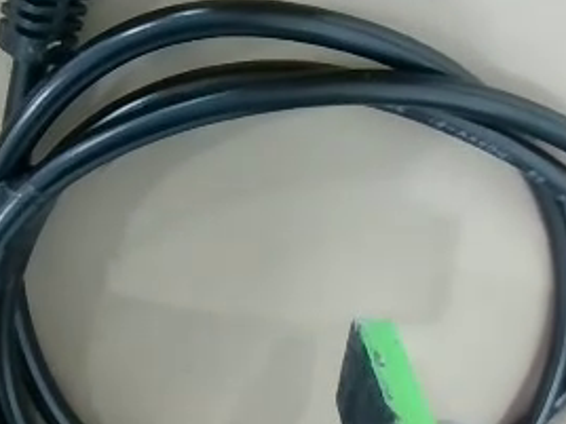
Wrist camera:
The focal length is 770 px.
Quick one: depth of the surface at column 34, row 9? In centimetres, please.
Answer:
12.1 cm
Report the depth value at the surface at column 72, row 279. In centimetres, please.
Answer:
15.7 cm
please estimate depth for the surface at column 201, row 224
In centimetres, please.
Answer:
15.8 cm
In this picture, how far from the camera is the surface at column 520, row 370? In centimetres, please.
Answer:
19.3 cm
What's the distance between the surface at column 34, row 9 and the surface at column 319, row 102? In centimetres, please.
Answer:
5.3 cm
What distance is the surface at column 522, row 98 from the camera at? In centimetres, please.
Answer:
14.7 cm
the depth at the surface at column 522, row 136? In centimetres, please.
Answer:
15.3 cm
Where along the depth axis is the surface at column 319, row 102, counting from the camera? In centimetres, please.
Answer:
13.8 cm
